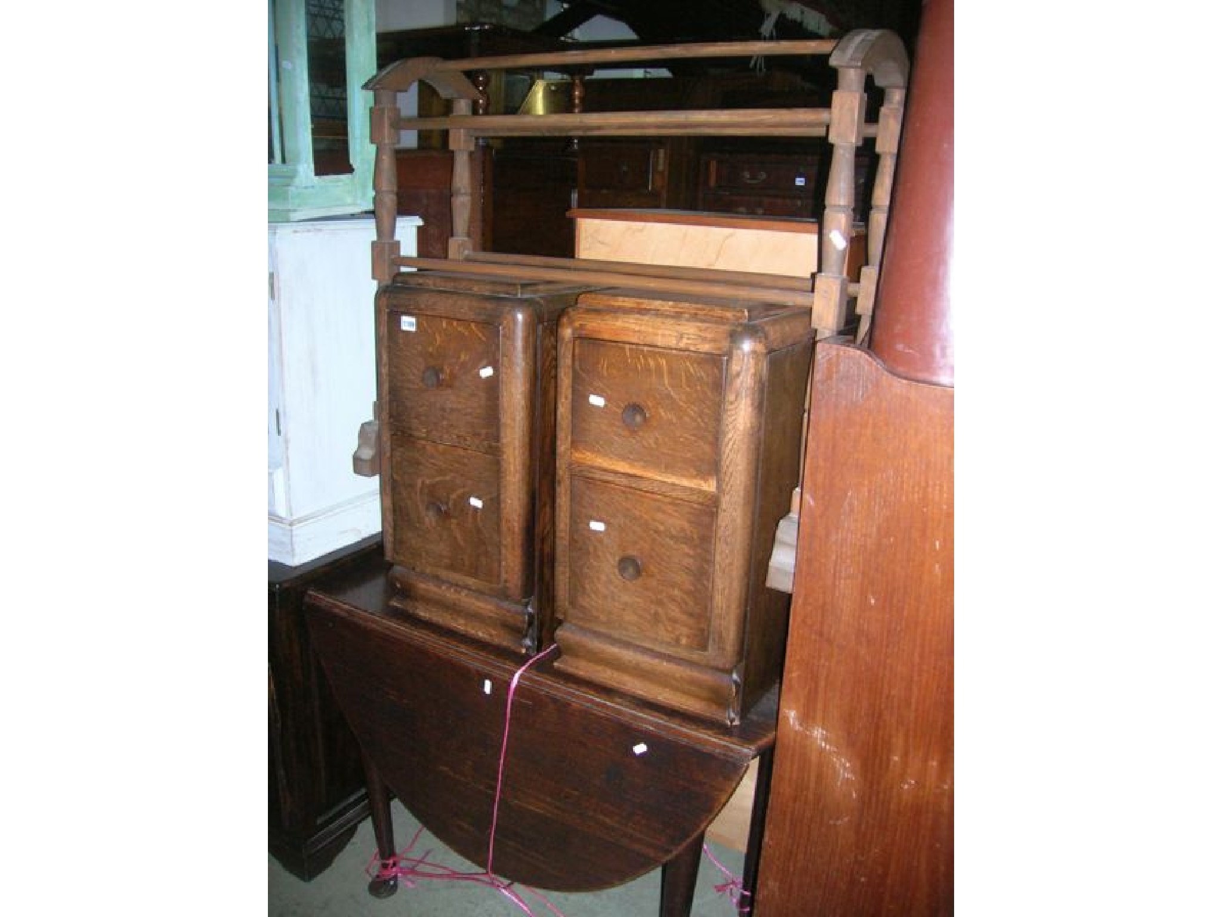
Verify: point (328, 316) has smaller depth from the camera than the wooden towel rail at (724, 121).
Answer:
no
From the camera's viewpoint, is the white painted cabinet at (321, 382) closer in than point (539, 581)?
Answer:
no
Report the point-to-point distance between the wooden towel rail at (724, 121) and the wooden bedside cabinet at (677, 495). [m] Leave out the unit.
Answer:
0.53
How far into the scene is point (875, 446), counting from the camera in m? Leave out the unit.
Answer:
1.51
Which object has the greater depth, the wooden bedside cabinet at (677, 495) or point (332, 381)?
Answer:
point (332, 381)
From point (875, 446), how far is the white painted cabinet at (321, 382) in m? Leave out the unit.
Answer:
1.07
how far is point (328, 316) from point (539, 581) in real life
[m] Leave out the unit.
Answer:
0.64
